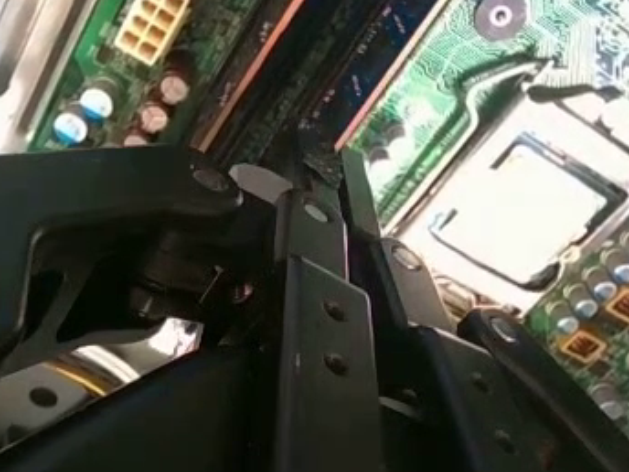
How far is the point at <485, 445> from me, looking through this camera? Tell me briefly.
Maybe 0.084 m.

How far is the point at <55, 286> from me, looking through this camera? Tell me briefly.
Maybe 0.097 m.

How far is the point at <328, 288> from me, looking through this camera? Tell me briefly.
Maybe 0.101 m.

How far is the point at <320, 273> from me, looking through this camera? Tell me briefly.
Maybe 0.103 m.

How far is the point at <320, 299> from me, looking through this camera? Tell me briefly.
Maybe 0.096 m.

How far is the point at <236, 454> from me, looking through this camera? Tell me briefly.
Maybe 0.075 m.

